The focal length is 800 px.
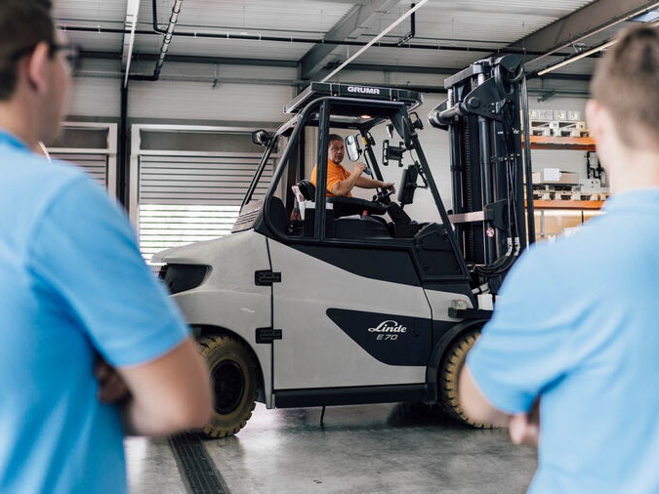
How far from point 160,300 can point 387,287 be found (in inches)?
214

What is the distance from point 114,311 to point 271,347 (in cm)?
526

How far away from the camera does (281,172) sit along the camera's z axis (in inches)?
245

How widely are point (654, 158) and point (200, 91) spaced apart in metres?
16.0

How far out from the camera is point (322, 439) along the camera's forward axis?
6.34 metres

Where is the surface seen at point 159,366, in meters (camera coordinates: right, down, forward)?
(-0.22, 0.16, 1.06)

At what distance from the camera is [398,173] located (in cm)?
1703

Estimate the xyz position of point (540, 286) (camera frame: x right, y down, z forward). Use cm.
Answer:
(31, 6, 120)

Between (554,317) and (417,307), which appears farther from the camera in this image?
(417,307)

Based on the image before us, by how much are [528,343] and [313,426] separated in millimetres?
5881

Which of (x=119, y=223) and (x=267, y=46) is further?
(x=267, y=46)

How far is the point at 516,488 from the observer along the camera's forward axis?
4913mm

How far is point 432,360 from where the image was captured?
6.54 m

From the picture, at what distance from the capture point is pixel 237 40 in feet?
51.3

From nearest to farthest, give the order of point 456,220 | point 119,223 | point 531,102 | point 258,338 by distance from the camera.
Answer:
point 119,223
point 258,338
point 456,220
point 531,102

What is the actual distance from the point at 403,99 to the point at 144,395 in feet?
18.9

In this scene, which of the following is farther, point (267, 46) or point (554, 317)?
point (267, 46)

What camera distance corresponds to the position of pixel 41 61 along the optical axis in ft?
3.64

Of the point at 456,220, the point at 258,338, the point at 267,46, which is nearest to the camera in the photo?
the point at 258,338

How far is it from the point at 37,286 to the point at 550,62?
17.6 m

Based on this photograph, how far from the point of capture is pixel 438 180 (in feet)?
58.2

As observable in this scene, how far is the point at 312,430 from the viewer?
266 inches

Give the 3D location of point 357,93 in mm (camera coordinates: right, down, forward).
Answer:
(228, -1242, 6475)
